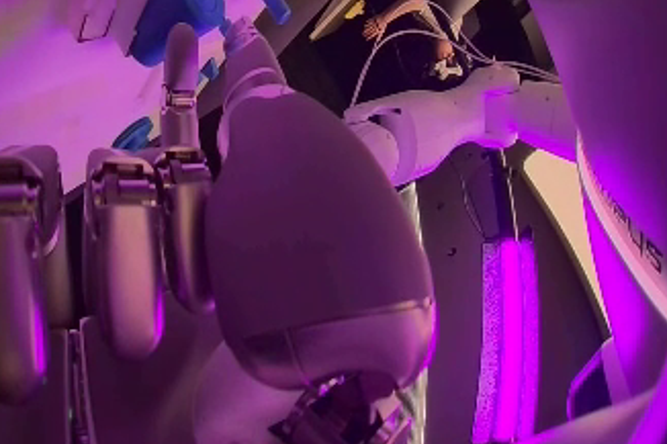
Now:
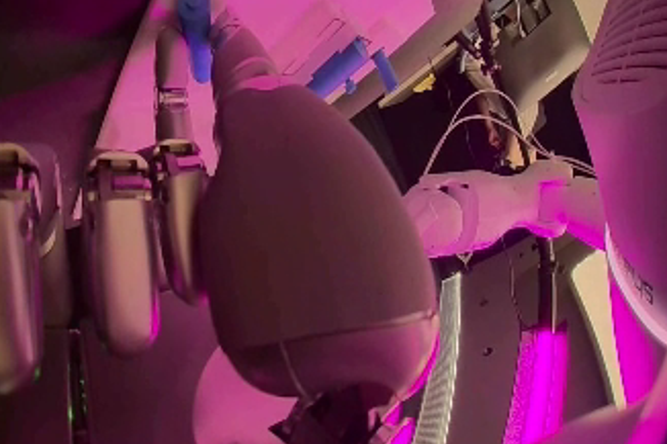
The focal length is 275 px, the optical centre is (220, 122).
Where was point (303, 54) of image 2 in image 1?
[96, 4]
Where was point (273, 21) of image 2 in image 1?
out of view
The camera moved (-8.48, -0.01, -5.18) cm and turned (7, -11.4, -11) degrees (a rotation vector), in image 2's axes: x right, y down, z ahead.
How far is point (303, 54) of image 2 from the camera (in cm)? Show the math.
In image 1: (96, 4)
Lens distortion: too large to triangulate
Estimated depth: about 18.6 cm
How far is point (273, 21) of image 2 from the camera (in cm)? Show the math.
In image 1: out of view, so can't triangulate
Estimated depth: about 16.2 cm
